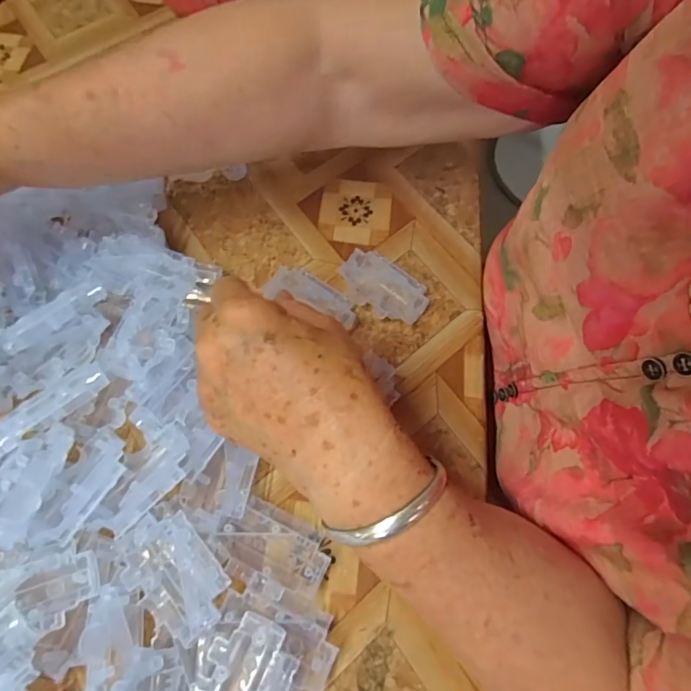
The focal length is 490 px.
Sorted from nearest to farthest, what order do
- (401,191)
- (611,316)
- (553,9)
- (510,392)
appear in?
(553,9) < (611,316) < (510,392) < (401,191)

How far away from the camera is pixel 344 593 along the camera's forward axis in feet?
0.955

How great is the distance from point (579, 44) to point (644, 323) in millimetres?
132

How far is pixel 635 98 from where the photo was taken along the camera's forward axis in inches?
7.88

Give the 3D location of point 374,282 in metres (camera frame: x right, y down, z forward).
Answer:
(0.022, -0.048, 0.374)

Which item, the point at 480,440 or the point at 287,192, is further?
the point at 287,192

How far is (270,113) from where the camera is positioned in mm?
296

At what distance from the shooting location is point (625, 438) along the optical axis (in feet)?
0.763

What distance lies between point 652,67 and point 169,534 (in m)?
0.328

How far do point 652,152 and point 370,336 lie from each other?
0.669 ft

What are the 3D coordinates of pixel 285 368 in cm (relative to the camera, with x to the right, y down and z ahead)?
(-2.8, 1.0, 22.6)

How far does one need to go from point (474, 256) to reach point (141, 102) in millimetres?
252

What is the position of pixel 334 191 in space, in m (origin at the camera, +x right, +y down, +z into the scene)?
(-0.009, -0.130, 0.413)

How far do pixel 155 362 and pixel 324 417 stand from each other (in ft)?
0.466

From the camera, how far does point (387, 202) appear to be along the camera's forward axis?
40.8cm

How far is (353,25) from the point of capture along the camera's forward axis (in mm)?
274

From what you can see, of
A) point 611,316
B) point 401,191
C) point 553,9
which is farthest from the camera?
point 401,191

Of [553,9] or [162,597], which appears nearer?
[553,9]

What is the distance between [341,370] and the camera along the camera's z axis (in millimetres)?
231

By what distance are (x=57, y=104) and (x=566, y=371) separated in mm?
319

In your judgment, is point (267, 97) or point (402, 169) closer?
point (267, 97)

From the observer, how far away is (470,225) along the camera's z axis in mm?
399

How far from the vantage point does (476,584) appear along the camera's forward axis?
0.748 feet
